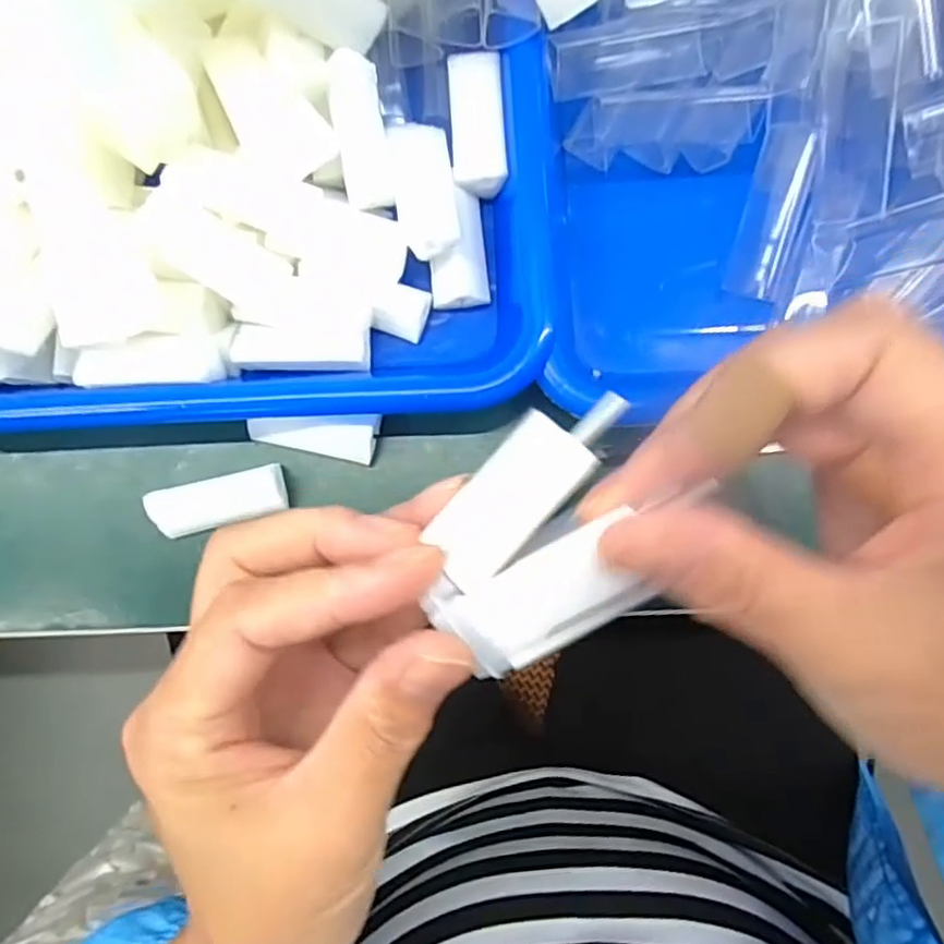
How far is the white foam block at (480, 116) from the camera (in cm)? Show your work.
Endpoints: (474, 51), (482, 198)
True size ≈ 5.1 cm
Size in the image = √((482 - 474)² + (198 - 51)²) = 147 px
Focal length ≈ 690 px
Distance from the camera = focal length · true size / size in the image = 690 · 5.1 / 147 = 23.9 cm
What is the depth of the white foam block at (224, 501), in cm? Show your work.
Endpoints: (148, 518), (286, 486)
True size ≈ 5.1 cm
Size in the image = √((286 - 148)² + (518 - 486)²) = 142 px
Distance from the camera = focal length · true size / size in the image = 690 · 5.1 / 142 = 24.8 cm
